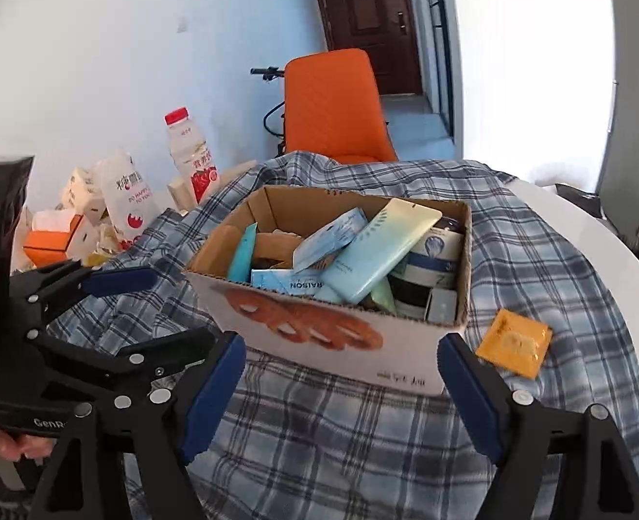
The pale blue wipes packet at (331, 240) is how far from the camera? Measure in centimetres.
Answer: 20.7 cm.
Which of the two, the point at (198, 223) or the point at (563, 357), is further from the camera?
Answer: The point at (198, 223).
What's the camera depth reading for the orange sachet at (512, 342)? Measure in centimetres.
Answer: 20.0 cm.
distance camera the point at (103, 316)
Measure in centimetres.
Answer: 30.2 cm.
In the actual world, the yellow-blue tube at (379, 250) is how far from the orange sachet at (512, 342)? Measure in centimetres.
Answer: 14.0 cm.
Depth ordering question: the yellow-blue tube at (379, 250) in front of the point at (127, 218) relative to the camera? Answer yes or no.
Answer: Yes.
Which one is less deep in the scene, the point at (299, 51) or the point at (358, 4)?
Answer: The point at (299, 51).
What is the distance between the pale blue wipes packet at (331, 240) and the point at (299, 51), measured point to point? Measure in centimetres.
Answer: 280.8 cm.
